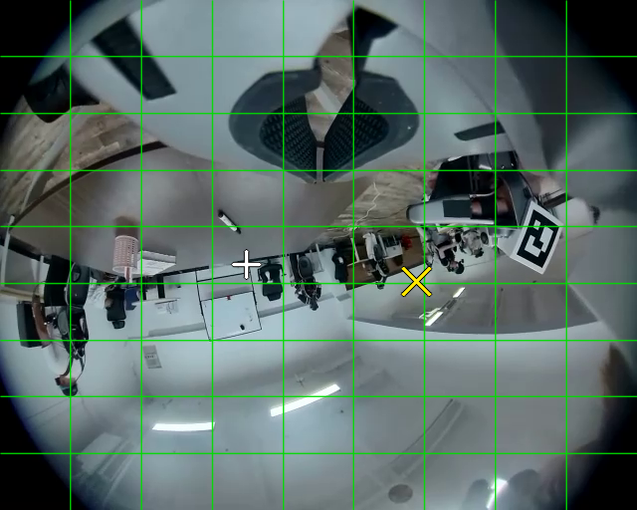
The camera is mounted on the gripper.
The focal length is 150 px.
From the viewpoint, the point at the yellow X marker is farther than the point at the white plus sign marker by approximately 2.23 m.
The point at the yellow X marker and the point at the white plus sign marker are 6.23 m apart.
